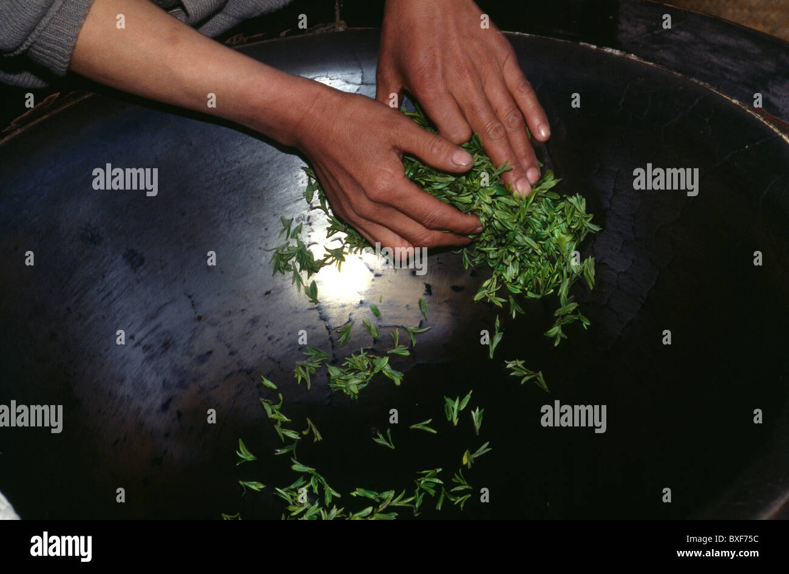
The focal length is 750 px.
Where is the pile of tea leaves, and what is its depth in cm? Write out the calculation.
Pixel: (501, 245)
Edge pixels: (283, 218), (593, 259)
Span in pixels = √((593 - 283)² + (259 - 218)²) = 313 px
Physical span ≈ 22.0 cm
Depth = focal length · physical span / span in pixels = 750 · 22.0 / 313 = 52.7 cm
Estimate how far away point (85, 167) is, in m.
0.48
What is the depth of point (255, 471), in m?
0.50
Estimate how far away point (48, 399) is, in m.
0.46
